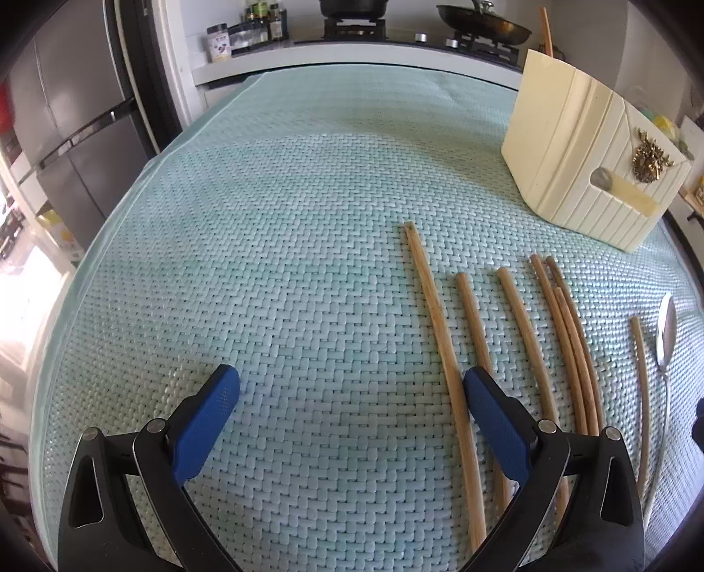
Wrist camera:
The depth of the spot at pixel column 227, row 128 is 264 mm.
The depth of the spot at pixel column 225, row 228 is 164 mm.
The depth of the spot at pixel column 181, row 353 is 118 mm.
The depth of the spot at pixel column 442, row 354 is 116 mm.
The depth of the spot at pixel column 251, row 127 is 258 mm.
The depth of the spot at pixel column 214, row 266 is 147 mm.
